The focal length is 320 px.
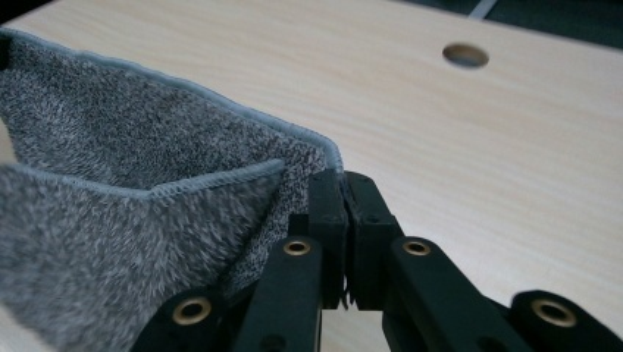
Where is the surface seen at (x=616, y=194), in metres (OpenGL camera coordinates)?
(0.236, -0.014, -0.245)

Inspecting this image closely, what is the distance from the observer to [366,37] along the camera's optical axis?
385 millimetres

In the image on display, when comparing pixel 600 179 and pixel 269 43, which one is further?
pixel 269 43

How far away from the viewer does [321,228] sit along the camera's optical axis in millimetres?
77

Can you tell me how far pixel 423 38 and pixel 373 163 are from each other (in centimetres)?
20.7

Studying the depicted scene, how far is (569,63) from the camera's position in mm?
344

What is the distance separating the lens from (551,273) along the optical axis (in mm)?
210

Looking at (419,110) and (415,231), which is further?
(419,110)

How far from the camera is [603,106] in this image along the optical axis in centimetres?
30.3

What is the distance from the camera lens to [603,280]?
0.678 ft

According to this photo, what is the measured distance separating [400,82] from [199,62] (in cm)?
22.4

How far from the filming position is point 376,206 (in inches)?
3.32

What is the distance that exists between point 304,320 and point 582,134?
341 mm

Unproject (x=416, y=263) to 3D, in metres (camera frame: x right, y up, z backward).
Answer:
(0.022, -0.018, -0.066)

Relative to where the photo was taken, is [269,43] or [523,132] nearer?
[523,132]

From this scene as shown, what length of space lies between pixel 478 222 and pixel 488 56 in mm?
222

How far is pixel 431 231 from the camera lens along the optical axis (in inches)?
9.06

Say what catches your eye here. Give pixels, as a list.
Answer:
- towel [132,169]
